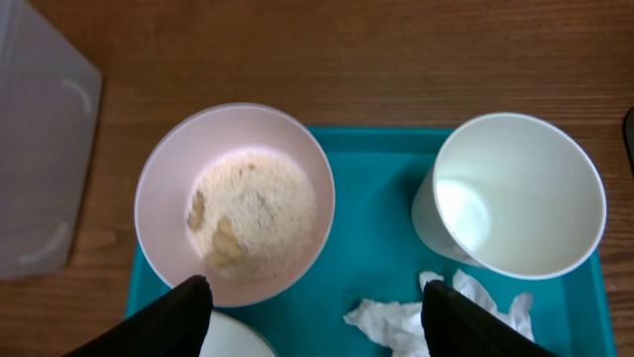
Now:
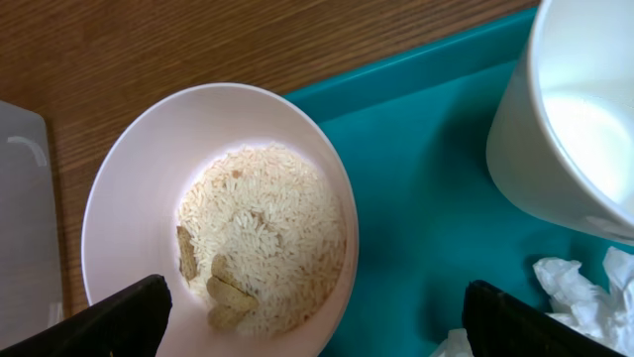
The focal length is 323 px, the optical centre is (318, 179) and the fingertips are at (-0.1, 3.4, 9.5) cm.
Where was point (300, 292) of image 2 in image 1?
[275, 256]
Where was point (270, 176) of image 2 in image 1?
[276, 176]
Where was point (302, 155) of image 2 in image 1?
[300, 169]
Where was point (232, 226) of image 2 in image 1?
[241, 201]
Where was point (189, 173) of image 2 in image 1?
[216, 157]
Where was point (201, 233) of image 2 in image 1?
[214, 200]
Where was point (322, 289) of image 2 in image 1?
[291, 258]
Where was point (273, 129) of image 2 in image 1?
[288, 147]
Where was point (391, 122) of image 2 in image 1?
[363, 167]
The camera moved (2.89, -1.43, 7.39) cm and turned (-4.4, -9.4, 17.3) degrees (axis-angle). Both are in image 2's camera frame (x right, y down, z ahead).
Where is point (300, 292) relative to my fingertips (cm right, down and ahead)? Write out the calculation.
Match in image 1: (275, 256)
Lens distortion: small
Without the rotation = (275, 256) rotated by (4.4, 9.4, -17.3) degrees = (348, 232)
Disparity in y = 232 - 292 = -60 px
Pixels from centre = 232 - 179 = 53 px
Depth = (focal length * move down - pixels from centre * move ahead) / disparity = (323 * (-1.43) - 53 * 7.39) / (-60) = (-461.89 - 391.67) / (-60) = -853.56 / (-60) = 14.2 cm
Right of the camera = (x - centre x) * depth / focal length = (300 - 318) * 14.2 / 323 = -0.8 cm
Down from the camera = (y - centre y) * depth / focal length = (292 - 179) * 14.2 / 323 = 5.0 cm
Offset = (right, down, depth) - fingertips = (-0.8, 5.0, 14.2) - (-0.1, 3.4, 9.5) = (-0.7, 1.6, 4.7) cm
Would the fingertips close on that exact spot? no
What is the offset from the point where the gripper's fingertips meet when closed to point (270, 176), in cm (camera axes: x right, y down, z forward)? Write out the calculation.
Match in image 1: (276, 176)
Lens distortion: small
Without the rotation = (276, 176) rotated by (4.4, 9.4, -17.3) degrees = (326, 156)
Disparity in x = 326 - 270 = 56 px
Pixels from centre = 326 - 318 = 8 px
Depth = (focal length * move right - pixels from centre * move ahead) / disparity = (323 * 2.89 - 8 * 7.39) / 56 = (933.47 - 59.12) / 56 = 874.35 / 56 = 15.6 cm
Right of the camera = (x - centre x) * depth / focal length = (270 - 318) * 15.6 / 323 = -2.3 cm
Down from the camera = (y - centre y) * depth / focal length = (176 - 179) * 15.6 / 323 = -0.1 cm
Offset = (right, down, depth) - fingertips = (-2.3, -0.1, 15.6) - (-0.1, 3.4, 9.5) = (-2.2, -3.5, 6.1) cm
Would the fingertips close on that exact spot? no
